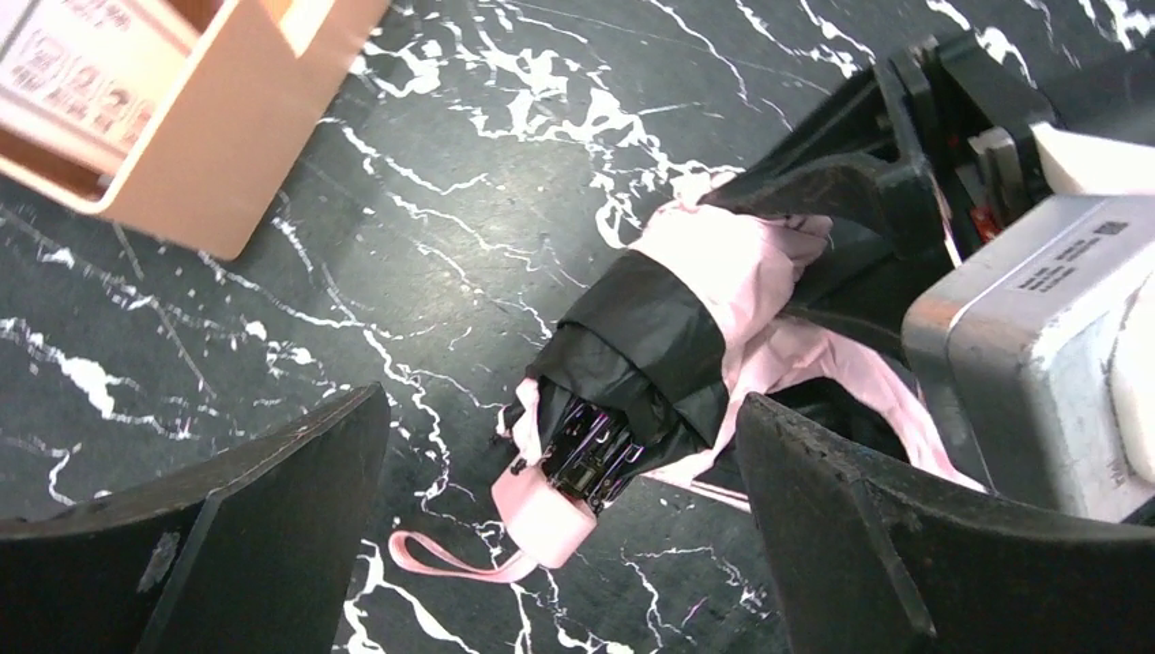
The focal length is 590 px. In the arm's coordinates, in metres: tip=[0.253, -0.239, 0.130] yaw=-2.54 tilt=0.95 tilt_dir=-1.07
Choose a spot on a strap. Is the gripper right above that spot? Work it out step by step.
Strap: pixel (406, 564)
Going straight down, the gripper lands at: (536, 393)
Offset right in the image ≈ -0.051 m
Offset up in the image ≈ -0.076 m
Image right, in the arm's axes = (cos(yaw), sin(yaw)) = (cos(-2.54), sin(-2.54)) = (-0.824, -0.566)
Image up, in the arm's axes = (-sin(yaw), cos(yaw)) = (0.566, -0.824)
Move = offset right × image right + offset up × image up = -0.051 × (-0.824, -0.566) + (-0.076) × (0.566, -0.824) = (-0.001, 0.091) m
Goal = tip + move = (0.253, -0.239) + (-0.001, 0.091) = (0.252, -0.148) m
Length of the move = √((-0.001)² + 0.091²) = 0.091 m
Lined up (within 0.02 m)? 0.091 ≥ 0.02, so no
